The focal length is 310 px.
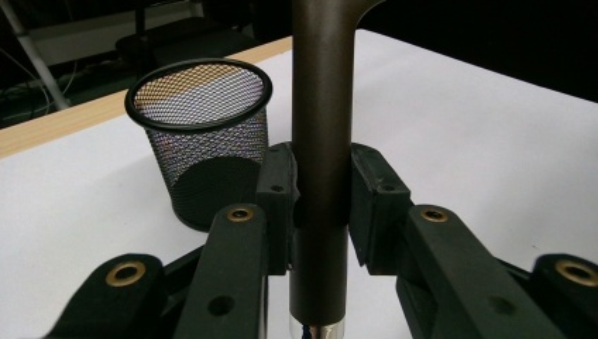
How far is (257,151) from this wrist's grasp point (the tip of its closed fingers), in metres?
0.100

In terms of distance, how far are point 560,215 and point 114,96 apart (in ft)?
1.669

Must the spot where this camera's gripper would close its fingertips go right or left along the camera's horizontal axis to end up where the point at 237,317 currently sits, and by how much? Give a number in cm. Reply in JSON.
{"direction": "left", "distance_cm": 1.9}

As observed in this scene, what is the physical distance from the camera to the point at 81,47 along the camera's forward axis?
51.68 inches

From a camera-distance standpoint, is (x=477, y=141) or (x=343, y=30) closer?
(x=343, y=30)

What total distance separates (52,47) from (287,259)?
1.643m

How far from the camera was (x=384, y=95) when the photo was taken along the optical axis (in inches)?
15.09

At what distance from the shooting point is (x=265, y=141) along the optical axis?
0.697 feet

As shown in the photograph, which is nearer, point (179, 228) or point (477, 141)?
point (179, 228)

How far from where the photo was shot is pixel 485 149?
1.013 ft

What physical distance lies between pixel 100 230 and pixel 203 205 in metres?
0.088

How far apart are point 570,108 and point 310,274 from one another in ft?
1.411

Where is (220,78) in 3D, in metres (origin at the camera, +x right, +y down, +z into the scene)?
(-0.058, -0.068, 0.228)

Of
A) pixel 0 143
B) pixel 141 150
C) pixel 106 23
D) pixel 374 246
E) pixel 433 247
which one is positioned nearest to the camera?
pixel 433 247

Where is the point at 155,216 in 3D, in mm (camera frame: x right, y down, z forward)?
(-113, 37, 241)

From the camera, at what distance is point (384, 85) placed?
0.401m

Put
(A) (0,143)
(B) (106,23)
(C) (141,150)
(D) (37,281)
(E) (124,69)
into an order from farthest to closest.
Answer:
1. (E) (124,69)
2. (B) (106,23)
3. (A) (0,143)
4. (C) (141,150)
5. (D) (37,281)

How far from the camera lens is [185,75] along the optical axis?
221 mm

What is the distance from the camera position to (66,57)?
1.305m

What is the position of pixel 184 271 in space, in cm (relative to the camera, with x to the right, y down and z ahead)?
(-2.6, 2.3, 7.0)

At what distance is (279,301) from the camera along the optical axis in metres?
0.193

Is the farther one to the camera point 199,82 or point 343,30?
point 199,82

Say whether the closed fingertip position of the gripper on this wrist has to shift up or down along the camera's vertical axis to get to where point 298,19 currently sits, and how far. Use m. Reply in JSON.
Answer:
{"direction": "up", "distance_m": 0.046}

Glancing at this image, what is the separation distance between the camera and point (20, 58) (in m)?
1.393

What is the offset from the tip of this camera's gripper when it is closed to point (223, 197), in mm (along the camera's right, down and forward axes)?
(-61, 17, 98)

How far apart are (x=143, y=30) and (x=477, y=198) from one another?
0.914 metres

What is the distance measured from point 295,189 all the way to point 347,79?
3.7 cm
